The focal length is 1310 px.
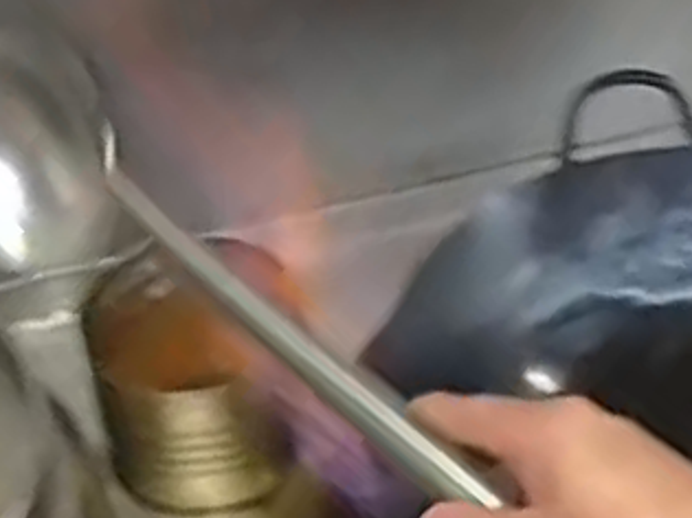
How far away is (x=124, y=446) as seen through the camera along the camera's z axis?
2.932 feet

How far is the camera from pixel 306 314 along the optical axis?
3.136 ft

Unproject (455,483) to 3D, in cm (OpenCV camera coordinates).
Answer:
(4.1, 8.4, 48.6)

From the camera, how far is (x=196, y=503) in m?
0.916

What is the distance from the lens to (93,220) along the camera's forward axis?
701 mm

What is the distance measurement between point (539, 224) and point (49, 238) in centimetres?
29.4

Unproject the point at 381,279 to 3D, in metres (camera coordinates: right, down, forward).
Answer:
(0.027, 0.016, 0.976)

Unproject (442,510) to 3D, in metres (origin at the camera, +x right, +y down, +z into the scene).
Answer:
(0.035, 0.092, 0.474)

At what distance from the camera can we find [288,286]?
95.4cm

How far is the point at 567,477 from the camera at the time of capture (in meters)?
0.424

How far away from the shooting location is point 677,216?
0.841 metres

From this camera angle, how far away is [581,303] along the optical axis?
0.826 meters

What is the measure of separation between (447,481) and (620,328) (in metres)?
0.349

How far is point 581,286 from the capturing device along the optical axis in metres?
0.828
